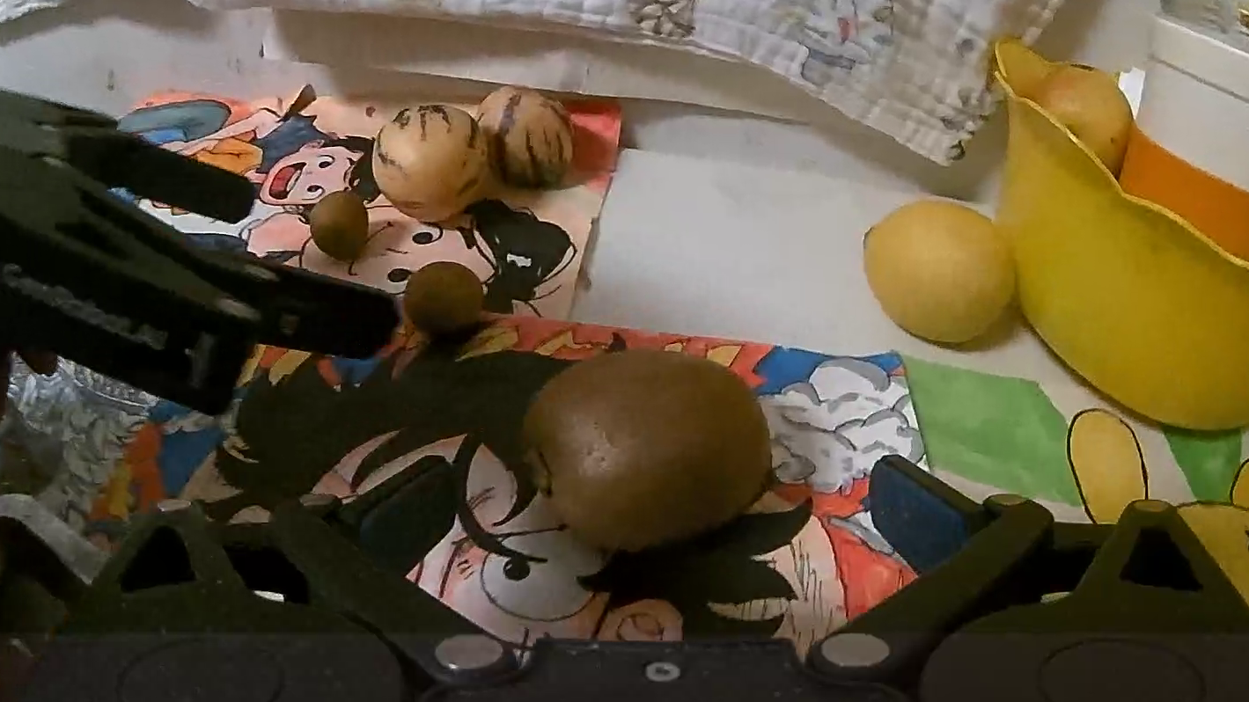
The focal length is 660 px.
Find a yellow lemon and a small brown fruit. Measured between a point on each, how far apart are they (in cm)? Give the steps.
Yellow lemon: at (936, 270), depth ≈ 23.2 cm
Small brown fruit: at (444, 298), depth ≈ 22.1 cm
Difference in the image plane ≈ 17.9 cm
Depth difference = 23.2 - 22.1 = 1.1 cm
Total distance = √(difference in the image plane² + depth difference²) = √(17.9² + 1.1²) = 17.9 cm
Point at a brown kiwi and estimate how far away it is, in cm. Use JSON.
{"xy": [646, 446], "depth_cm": 15.1}
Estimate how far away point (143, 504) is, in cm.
15.3
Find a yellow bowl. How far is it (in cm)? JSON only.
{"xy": [1139, 348], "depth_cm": 19.4}
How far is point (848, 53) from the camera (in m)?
0.28
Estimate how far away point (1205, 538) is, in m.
0.17
